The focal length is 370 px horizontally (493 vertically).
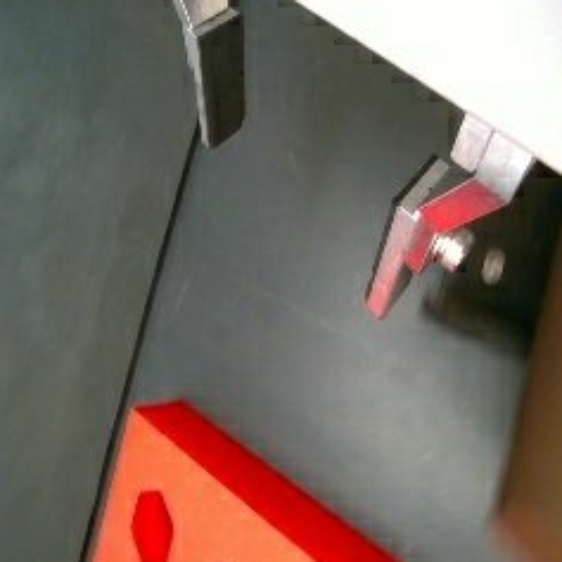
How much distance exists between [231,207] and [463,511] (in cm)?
21.2

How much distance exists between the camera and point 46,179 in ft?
0.88

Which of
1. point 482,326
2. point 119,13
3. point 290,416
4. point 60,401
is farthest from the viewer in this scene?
point 60,401

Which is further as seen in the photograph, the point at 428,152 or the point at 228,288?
the point at 228,288

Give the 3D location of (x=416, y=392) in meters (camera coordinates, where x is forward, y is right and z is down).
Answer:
(0.219, 0.079, 0.049)

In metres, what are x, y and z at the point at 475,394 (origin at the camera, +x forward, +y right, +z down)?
(0.206, 0.107, 0.047)

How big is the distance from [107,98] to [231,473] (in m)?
0.22

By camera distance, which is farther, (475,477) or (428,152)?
(428,152)

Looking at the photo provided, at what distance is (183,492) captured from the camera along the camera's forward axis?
8.78 inches

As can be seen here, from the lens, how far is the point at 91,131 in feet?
0.91

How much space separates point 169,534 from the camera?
25.5 cm

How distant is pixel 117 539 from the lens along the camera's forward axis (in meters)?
0.24

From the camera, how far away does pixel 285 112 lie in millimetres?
275

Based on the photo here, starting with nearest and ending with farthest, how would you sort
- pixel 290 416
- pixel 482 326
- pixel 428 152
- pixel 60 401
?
pixel 482 326 < pixel 428 152 < pixel 290 416 < pixel 60 401

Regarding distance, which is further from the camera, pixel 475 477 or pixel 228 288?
pixel 228 288

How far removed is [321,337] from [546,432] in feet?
0.48

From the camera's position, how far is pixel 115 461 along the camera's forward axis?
1.032 feet

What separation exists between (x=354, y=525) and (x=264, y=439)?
0.231ft

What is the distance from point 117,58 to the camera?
275mm

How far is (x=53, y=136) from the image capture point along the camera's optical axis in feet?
0.88

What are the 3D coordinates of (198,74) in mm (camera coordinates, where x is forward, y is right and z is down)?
(153, -35, -65)

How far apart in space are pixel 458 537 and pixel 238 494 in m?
0.12

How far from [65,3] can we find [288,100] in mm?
169
